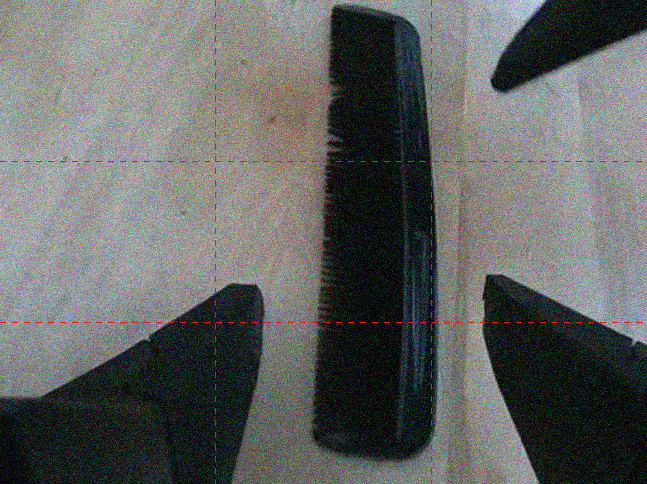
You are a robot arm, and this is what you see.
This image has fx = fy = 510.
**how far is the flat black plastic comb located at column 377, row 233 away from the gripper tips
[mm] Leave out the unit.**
17

